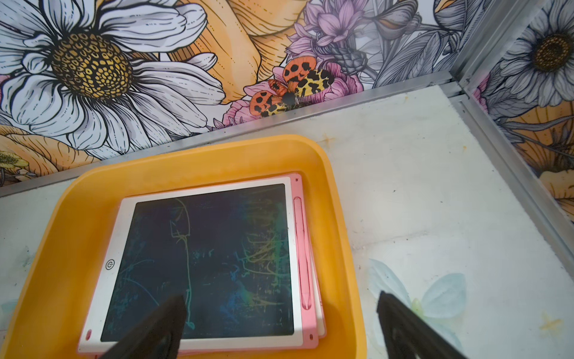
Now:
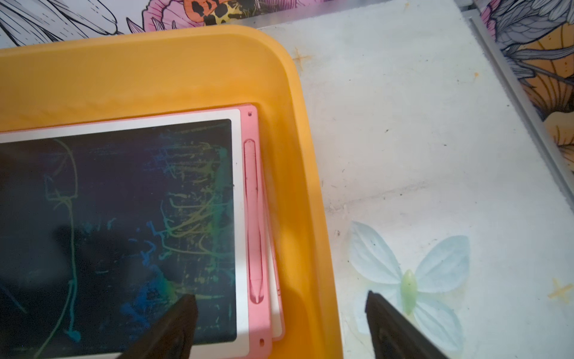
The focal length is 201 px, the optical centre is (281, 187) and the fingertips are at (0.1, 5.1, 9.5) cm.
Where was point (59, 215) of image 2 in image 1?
[179, 246]
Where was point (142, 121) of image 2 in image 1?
[228, 186]
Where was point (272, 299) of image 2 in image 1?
[316, 307]
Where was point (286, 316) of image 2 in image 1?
[327, 321]
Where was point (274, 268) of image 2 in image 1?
[317, 286]
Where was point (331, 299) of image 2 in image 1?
[358, 310]
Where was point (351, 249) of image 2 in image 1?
[369, 280]
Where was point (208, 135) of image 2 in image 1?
[270, 195]
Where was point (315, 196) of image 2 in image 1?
[344, 237]
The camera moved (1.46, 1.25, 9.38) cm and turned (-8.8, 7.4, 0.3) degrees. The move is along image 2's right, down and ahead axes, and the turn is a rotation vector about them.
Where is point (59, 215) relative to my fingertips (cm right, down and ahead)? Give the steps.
Same point in image 1: (179, 246)
Lens distortion: small
Corrected for the turn = (179, 246) rotated by (8.8, -7.4, -0.3) degrees = (148, 217)
Shift in x = 148 − 59 = 89 px
Pixels from centre = 148 − 281 = -133 px
Depth = (focal length × move right − pixels from centre × move ahead) / shift = (201 × 1.46 − (-133) × 9.38) / 89 = (293.46 − (-1247.54)) / 89 = 1541 / 89 = 17.3 cm
Right of the camera ≈ -19.2 cm
Down from the camera ≈ 2.2 cm
From the fingertips = (right, down, depth) − fingertips = (-19.2, 2.2, 17.3) − (0.1, 5.1, 9.5) = (-19.3, -2.9, 7.8) cm
Between the fingers? no
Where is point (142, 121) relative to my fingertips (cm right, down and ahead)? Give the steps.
Same point in image 1: (228, 186)
Lens distortion: small
Corrected for the turn = (228, 186) rotated by (8.8, -7.4, -0.3) degrees = (198, 154)
Shift in x = 198 − 142 = 56 px
Pixels from centre = 198 − 281 = -83 px
Depth = (focal length × move right − pixels from centre × move ahead) / shift = (201 × 1.46 − (-83) × 9.38) / 56 = (293.46 − (-778.54)) / 56 = 1072 / 56 = 19.1 cm
Right of the camera ≈ -13.3 cm
Down from the camera ≈ -5.9 cm
From the fingertips = (right, down, depth) − fingertips = (-13.3, -5.9, 19.1) − (0.1, 5.1, 9.5) = (-13.4, -11.0, 9.6) cm
Between the fingers? no
